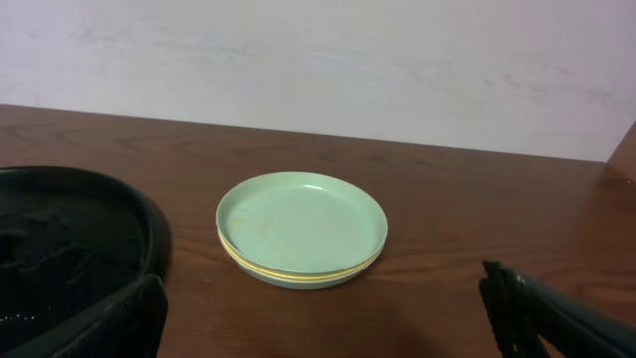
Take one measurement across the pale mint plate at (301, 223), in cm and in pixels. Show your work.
Actual span ≈ 18.1 cm
Edges: (217, 224), (387, 224)
Span in pixels = 387 − 217 = 170 px
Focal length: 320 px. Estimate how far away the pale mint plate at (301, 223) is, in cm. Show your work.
Distance = focal length × actual span ÷ span in pixels = 320 × 18.1 ÷ 170 = 34.1 cm
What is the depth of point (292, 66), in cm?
55.1
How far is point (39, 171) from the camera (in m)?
0.398
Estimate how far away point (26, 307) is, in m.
0.258
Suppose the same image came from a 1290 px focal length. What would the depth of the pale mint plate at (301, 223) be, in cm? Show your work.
Distance = focal length × actual span ÷ span in pixels = 1290 × 18.1 ÷ 170 = 137.3 cm
